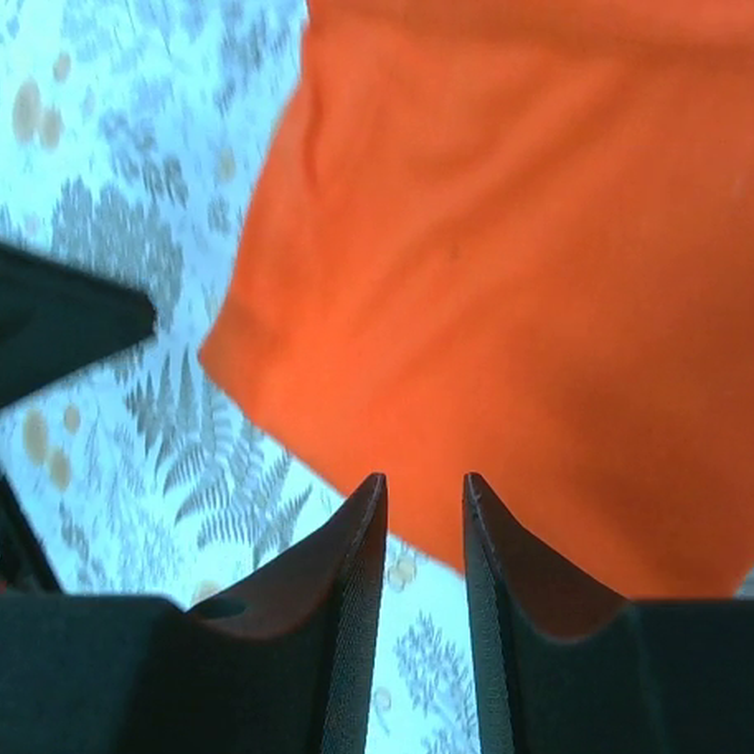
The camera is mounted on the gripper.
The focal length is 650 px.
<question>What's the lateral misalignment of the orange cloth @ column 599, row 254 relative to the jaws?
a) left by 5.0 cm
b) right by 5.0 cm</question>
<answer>b</answer>
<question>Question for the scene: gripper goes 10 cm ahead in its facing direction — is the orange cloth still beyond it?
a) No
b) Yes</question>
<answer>a</answer>
